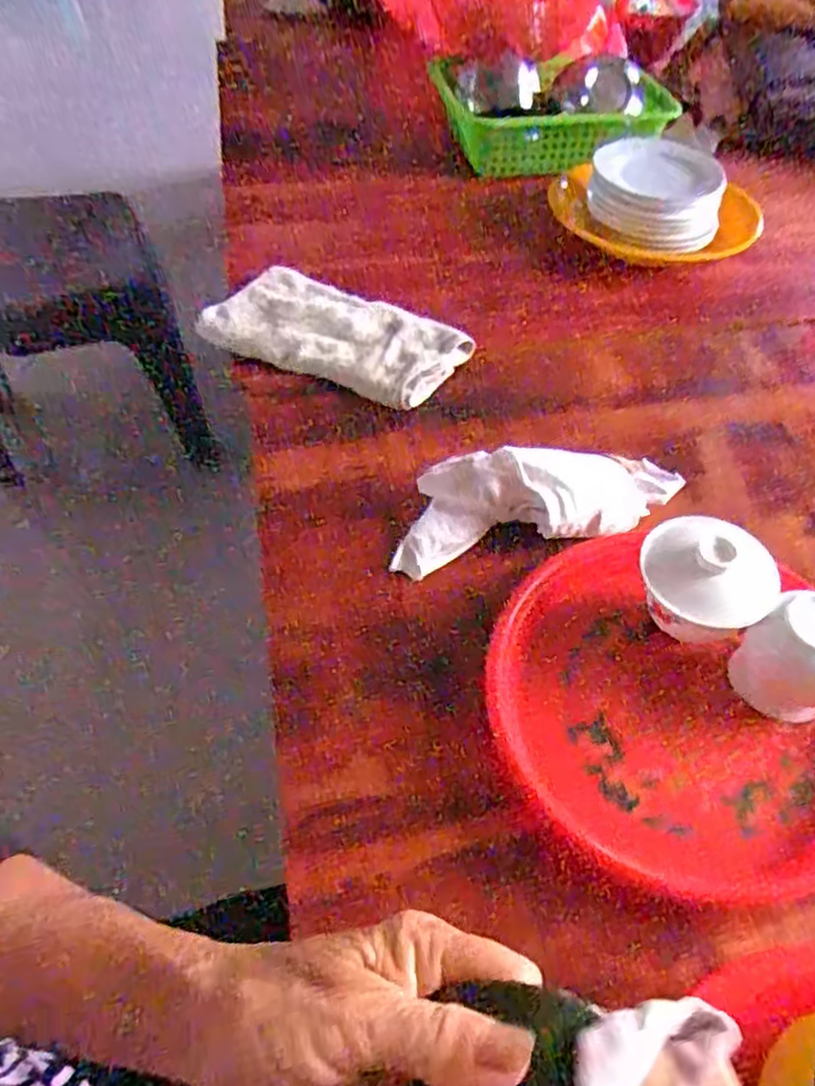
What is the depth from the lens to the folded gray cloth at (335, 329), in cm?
68.2
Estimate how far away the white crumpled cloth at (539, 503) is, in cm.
54.4
